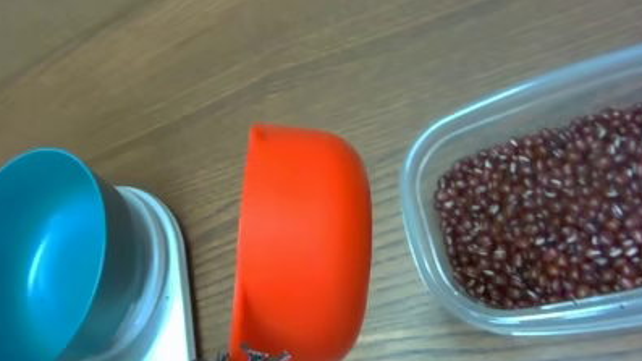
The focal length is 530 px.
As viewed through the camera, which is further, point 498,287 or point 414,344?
point 414,344

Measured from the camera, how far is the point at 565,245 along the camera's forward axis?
0.896 feet

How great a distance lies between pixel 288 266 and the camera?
0.099 meters

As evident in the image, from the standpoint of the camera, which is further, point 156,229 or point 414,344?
point 156,229

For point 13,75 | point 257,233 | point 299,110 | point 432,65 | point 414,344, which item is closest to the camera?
point 257,233

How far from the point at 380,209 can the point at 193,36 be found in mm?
255

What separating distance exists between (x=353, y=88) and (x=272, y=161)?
306 millimetres

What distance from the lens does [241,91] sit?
0.444 m

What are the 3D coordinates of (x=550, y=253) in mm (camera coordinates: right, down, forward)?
(110, 36, 274)

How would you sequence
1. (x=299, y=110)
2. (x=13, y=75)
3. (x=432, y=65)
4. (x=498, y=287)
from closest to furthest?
1. (x=498, y=287)
2. (x=432, y=65)
3. (x=299, y=110)
4. (x=13, y=75)

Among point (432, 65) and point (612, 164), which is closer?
point (612, 164)

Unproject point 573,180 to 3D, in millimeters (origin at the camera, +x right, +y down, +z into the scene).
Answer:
(126, 0, 286)

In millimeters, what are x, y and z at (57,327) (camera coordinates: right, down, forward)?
(-208, 117, 385)

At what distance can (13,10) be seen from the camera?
1.672 ft

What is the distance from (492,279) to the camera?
0.925 feet

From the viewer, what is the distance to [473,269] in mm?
287

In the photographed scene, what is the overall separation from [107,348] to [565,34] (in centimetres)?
37.0

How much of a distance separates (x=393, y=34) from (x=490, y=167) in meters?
0.148

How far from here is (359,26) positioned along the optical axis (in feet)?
1.376

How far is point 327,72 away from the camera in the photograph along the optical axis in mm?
417

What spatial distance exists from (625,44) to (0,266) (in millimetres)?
470

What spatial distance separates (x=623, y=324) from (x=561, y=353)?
6.8 cm

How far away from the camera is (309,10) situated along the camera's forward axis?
44.4cm
